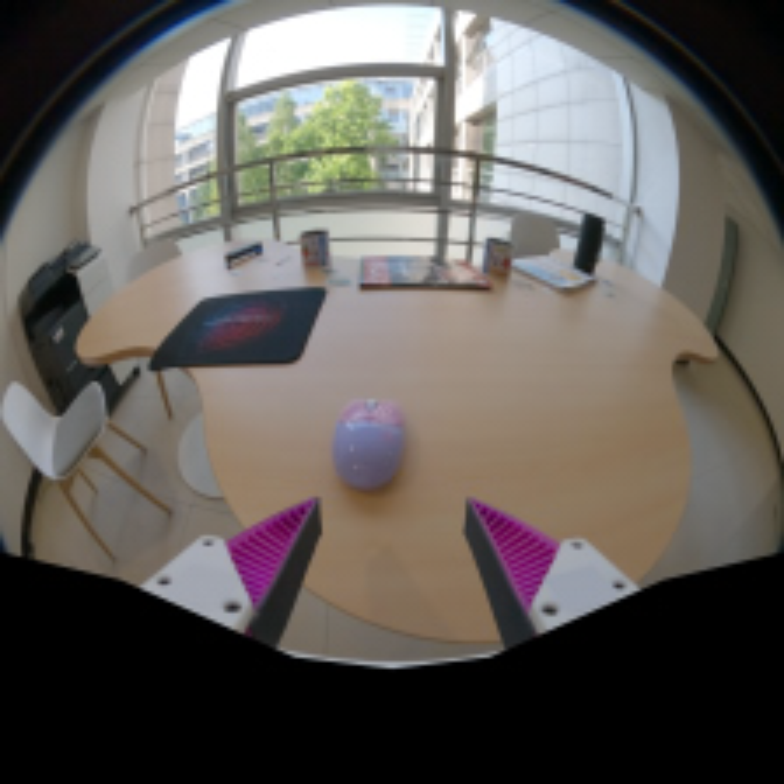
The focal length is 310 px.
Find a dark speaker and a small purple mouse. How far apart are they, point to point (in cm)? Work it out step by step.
Dark speaker: pixel (593, 232), depth ~ 70.5 cm
Small purple mouse: pixel (369, 435), depth ~ 25.9 cm
Difference across the image ~ 84.2 cm
Depth difference = 70.5 - 25.9 = 44.6 cm
Distance = sqrt(difference across the image**2 + depth difference**2) = sqrt(84.2**2 + 44.6**2) = 95.3 cm
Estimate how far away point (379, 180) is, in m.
1.62
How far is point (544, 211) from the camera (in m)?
1.67
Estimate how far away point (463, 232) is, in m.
1.81
